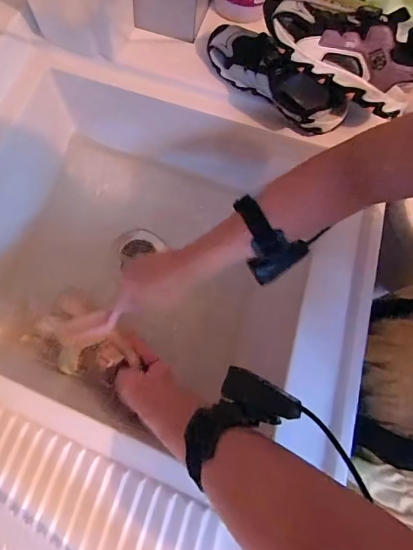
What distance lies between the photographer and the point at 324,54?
429 mm

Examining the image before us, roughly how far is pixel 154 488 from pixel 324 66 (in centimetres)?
49.8

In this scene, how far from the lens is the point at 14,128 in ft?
1.860

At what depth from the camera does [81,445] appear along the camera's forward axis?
1.571 feet

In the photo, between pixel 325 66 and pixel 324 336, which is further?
pixel 324 336

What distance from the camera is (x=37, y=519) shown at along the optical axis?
462 mm

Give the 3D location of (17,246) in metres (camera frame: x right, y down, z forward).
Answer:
(-0.314, -0.054, 0.627)

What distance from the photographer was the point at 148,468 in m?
0.479

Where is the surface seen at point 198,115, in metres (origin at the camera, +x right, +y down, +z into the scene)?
(-0.013, -0.250, 0.565)

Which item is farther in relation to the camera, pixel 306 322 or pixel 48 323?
pixel 48 323

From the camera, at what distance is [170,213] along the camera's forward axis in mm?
713

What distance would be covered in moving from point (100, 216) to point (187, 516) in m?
0.433

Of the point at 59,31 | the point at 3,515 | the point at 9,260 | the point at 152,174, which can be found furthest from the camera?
the point at 152,174

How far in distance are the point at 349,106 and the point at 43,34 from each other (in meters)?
0.464

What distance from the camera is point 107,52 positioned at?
0.530m

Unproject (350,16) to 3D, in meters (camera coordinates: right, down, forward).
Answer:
(0.172, -0.310, 0.425)

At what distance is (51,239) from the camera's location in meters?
0.653

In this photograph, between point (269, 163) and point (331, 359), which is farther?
point (269, 163)

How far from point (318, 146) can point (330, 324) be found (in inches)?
9.67

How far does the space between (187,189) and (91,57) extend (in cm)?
28.9

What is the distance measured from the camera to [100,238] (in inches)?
27.04

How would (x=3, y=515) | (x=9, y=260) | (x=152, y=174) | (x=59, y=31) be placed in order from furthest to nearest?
(x=152, y=174) > (x=9, y=260) > (x=59, y=31) > (x=3, y=515)

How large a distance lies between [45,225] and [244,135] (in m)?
0.366
